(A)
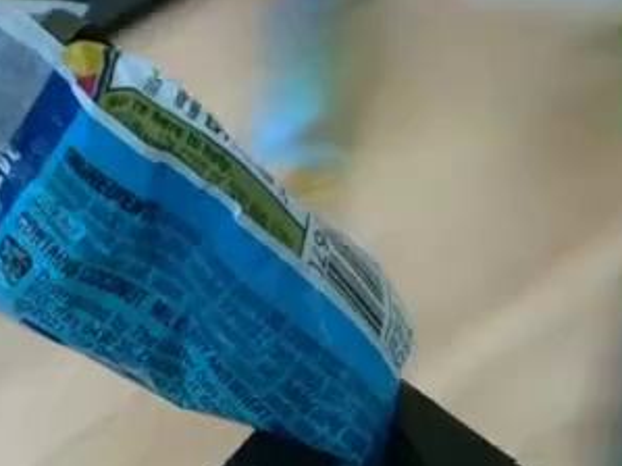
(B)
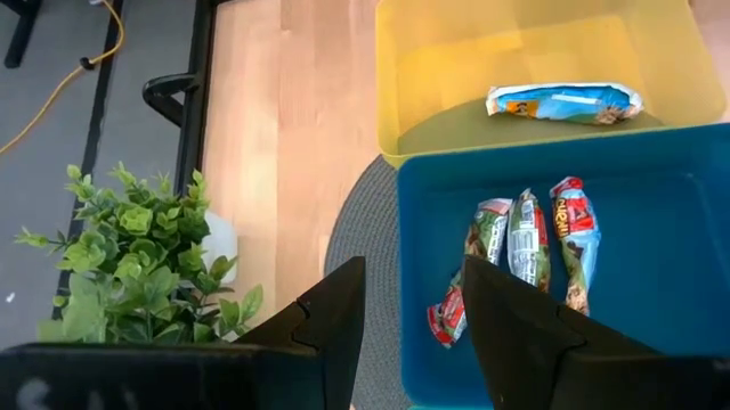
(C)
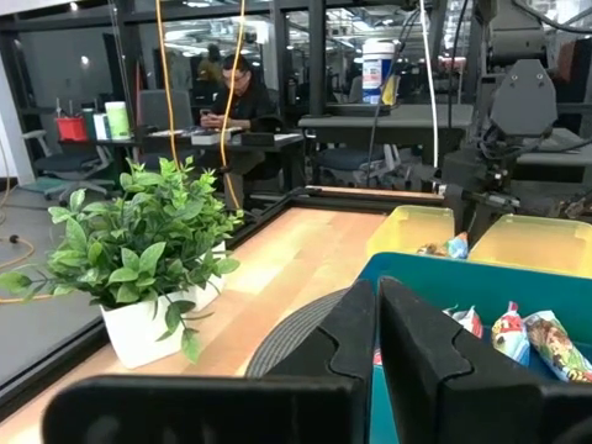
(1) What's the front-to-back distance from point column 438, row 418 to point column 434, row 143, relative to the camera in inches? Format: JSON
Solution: {"answer_in": 34.4}
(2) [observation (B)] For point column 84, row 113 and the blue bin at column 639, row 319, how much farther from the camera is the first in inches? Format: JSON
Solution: {"answer_in": 64.0}
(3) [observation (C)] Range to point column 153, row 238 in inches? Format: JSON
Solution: {"answer_in": 14.5}
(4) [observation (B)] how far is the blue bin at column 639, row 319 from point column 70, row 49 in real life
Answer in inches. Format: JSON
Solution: {"answer_in": 114.6}
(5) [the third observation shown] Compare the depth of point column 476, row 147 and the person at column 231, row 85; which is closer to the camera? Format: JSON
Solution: {"answer": "point column 476, row 147"}
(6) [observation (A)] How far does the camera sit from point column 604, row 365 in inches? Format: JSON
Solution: {"answer_in": 9.6}
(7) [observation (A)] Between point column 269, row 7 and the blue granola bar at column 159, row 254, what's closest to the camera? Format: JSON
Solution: {"answer": "blue granola bar at column 159, row 254"}
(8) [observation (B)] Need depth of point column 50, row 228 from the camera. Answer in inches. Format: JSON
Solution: {"answer_in": 65.8}
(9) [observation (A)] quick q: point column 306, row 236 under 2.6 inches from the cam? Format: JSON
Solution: {"answer": false}
